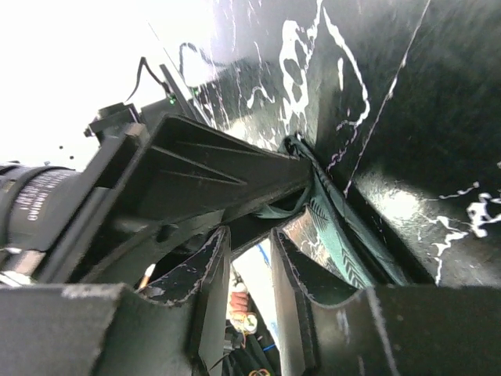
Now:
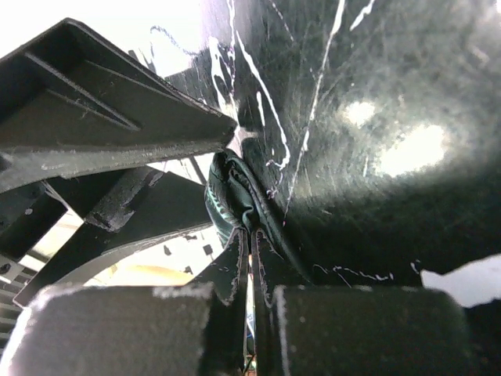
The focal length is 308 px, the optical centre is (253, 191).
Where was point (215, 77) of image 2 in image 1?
[285, 61]
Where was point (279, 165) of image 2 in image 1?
[355, 123]
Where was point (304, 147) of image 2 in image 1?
[389, 95]
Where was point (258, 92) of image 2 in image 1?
[340, 59]
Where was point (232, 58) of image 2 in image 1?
[313, 37]
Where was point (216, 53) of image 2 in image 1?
[292, 37]
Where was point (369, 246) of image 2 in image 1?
[454, 165]
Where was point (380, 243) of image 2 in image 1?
[466, 157]
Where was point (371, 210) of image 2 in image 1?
[459, 129]
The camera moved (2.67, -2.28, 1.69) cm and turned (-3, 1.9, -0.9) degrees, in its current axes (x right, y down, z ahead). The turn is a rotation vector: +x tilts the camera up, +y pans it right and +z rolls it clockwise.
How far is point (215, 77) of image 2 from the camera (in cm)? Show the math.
Same point in image 1: (285, 61)
Lens distortion: small
Corrected for the turn = (285, 61) rotated by (3, -1.9, 0.9) degrees = (278, 42)
Disparity in x = 278 − 215 = 63 px
Pixels from centre = 278 − 253 = 25 px
Depth = (focal length × move right − pixels from centre × move ahead) ÷ disparity = (308 × 2.67 − 25 × 1.69) ÷ 63 = (822.36 − 42.25) ÷ 63 = 780.11 ÷ 63 = 12.4 cm
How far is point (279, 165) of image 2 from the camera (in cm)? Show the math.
Same point in image 1: (355, 123)
Lens distortion: small
Corrected for the turn = (355, 123) rotated by (3, -1.9, 0.9) degrees = (346, 108)
Disparity in x = 346 − 279 = 67 px
Pixels from centre = 346 − 253 = 93 px
Depth = (focal length × move right − pixels from centre × move ahead) ÷ disparity = (308 × 2.67 − 93 × 1.69) ÷ 67 = (822.36 − 157.17) ÷ 67 = 665.19 ÷ 67 = 9.9 cm
